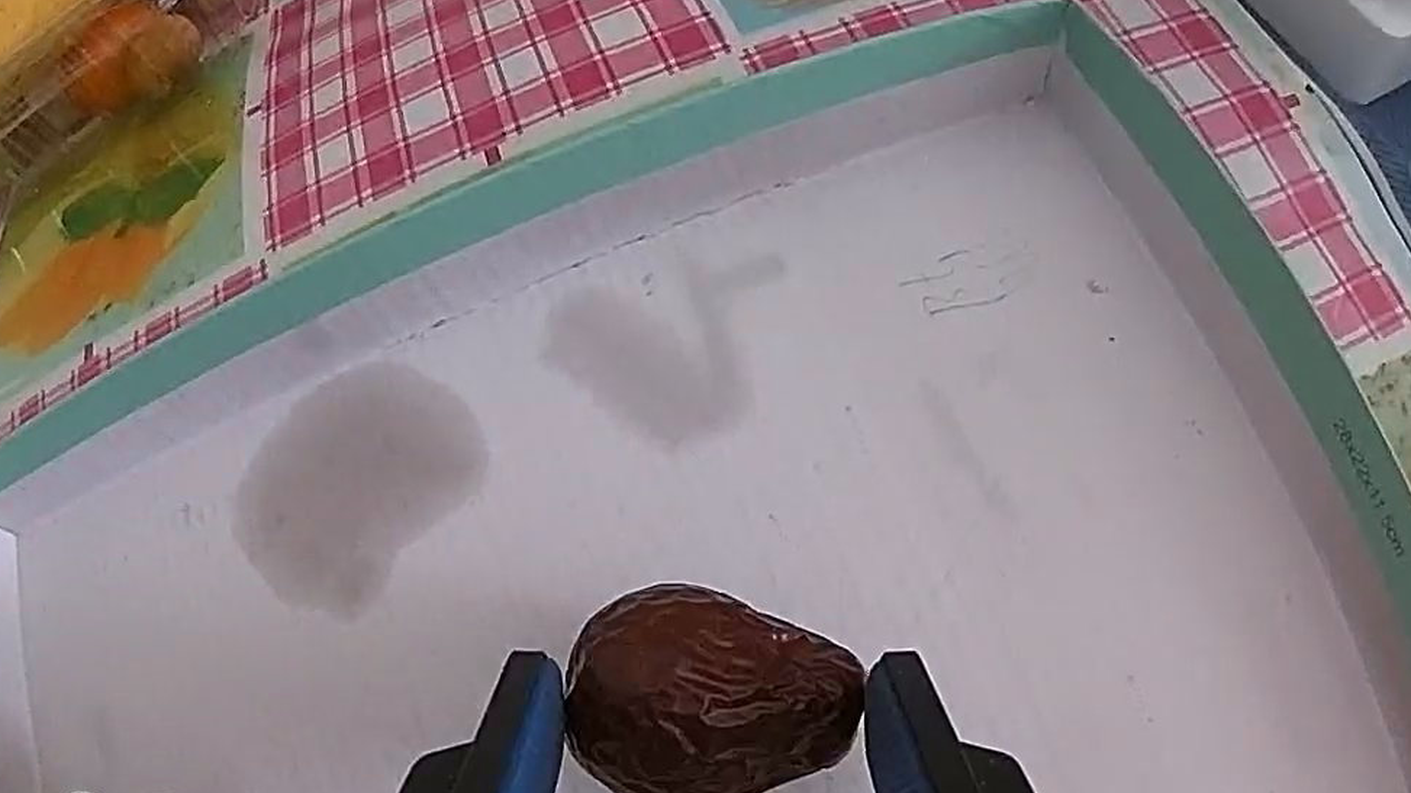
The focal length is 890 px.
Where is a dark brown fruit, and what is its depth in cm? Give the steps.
Pixel: (696, 698)
Edge pixels: (572, 655), (837, 761)
Span in pixels = √((837 - 572)² + (761 - 655)²) = 285 px
Actual span ≈ 4.1 cm
Distance from the camera = focal length × actual span / span in pixels = 890 × 4.1 / 285 = 12.8 cm
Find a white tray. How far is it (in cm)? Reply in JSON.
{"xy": [907, 364], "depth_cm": 16.7}
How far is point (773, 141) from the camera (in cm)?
17.4
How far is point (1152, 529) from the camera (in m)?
0.150
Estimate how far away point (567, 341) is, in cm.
17.9
